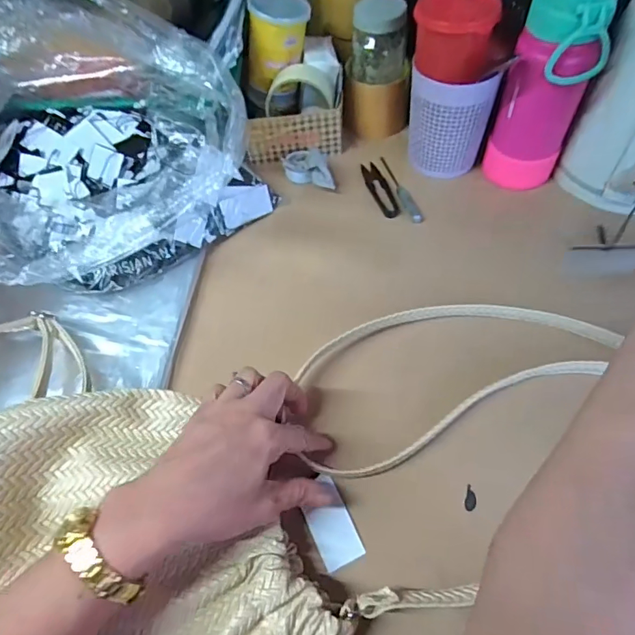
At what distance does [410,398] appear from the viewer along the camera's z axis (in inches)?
15.39

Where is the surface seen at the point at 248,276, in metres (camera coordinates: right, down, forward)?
(-0.074, -0.044, 0.479)

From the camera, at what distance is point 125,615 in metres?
0.294

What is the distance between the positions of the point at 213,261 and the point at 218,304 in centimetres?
5.3

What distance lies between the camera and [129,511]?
25.5cm

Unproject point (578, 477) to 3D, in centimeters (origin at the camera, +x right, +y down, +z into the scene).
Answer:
(11.9, 7.3, 20.4)

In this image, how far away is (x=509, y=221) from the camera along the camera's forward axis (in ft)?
1.559

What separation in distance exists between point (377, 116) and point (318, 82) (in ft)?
0.287

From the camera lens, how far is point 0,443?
0.312 meters

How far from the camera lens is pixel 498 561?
0.251 meters

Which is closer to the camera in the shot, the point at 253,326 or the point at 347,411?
the point at 347,411

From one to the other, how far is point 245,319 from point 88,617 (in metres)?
0.282

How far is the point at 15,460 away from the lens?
0.317 metres

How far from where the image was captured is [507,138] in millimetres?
481

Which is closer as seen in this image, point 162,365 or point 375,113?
point 162,365

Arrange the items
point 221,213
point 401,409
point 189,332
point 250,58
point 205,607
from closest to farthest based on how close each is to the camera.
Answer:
point 205,607 → point 401,409 → point 189,332 → point 221,213 → point 250,58

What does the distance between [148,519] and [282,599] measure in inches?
3.89

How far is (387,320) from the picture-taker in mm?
414

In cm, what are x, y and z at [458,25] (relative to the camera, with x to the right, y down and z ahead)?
(13.0, -27.0, 41.2)

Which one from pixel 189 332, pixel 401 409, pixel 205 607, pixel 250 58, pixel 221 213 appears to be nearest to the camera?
pixel 205 607

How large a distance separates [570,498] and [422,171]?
16.79 inches

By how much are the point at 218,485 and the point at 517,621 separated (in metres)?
0.176

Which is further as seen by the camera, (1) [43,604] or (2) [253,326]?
(2) [253,326]
